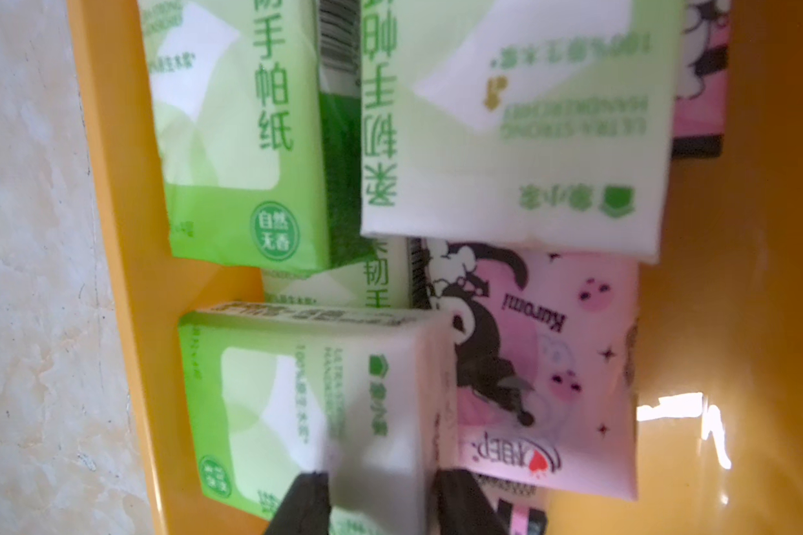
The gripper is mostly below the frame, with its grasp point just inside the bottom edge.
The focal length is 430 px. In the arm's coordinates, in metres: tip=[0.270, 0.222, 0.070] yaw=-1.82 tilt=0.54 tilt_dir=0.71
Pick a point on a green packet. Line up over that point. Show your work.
Green packet: pixel (290, 401)
Where the gripper would land: (375, 508)
Offset right in the picture ≈ -0.023 m
Offset up in the picture ≈ 0.018 m
Picture right, in the arm's axes = (cos(yaw), sin(yaw)) = (cos(-1.82), sin(-1.82)) = (-0.247, -0.969)
Picture up, in the arm's axes = (-sin(yaw), cos(yaw)) = (0.969, -0.247)
Move = offset right × picture right + offset up × picture up = -0.023 × (-0.247, -0.969) + 0.018 × (0.969, -0.247) = (0.023, 0.018) m
New position = tip + move = (0.270, 0.222) + (0.023, 0.018) = (0.293, 0.240) m
Distance to move = √(0.023² + 0.018²) = 0.029 m
Lined up before moving (within 0.02 m)? 0.029 ≥ 0.02, so no
